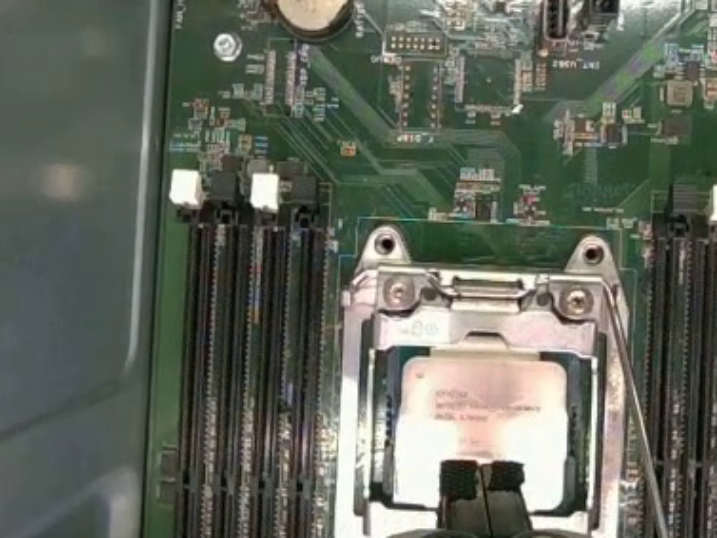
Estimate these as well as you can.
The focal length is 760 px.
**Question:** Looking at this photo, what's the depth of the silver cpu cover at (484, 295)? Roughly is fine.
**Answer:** I'd say 0.20 m.

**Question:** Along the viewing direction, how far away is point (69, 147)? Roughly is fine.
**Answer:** It's 0.17 m away.

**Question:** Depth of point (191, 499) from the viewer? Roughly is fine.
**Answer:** I'd say 0.21 m.

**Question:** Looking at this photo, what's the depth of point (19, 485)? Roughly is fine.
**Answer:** Roughly 0.16 m.

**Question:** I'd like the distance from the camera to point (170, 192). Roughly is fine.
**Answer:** About 0.21 m.

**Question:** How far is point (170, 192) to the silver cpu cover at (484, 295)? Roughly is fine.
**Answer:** Best guess: 0.09 m.

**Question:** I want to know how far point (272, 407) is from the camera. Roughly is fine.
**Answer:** It's 0.21 m away.

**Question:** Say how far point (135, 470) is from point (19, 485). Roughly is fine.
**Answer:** Looks like 0.05 m.

